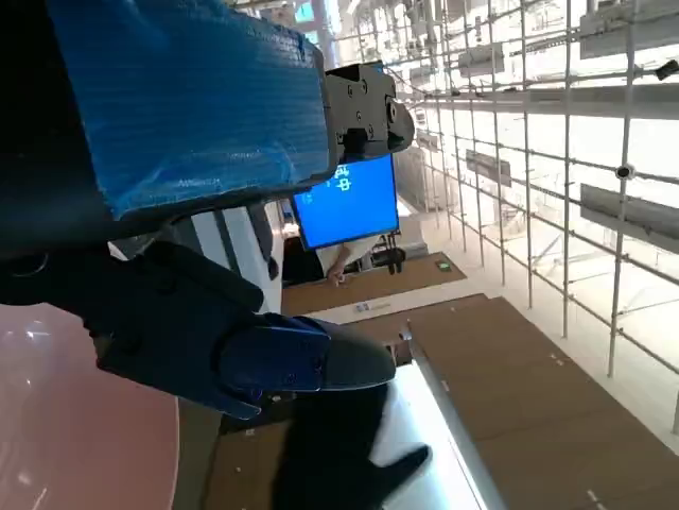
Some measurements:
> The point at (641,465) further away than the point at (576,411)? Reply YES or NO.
NO.
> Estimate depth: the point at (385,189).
4.8 ft.
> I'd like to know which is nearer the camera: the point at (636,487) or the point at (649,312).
The point at (636,487).
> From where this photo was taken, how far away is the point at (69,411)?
0.9 ft.
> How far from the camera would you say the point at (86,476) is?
0.9 ft.
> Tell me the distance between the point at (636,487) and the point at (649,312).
4.3 ft.
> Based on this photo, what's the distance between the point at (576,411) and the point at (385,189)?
6.5 ft.
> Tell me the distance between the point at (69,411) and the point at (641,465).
8.8 ft.
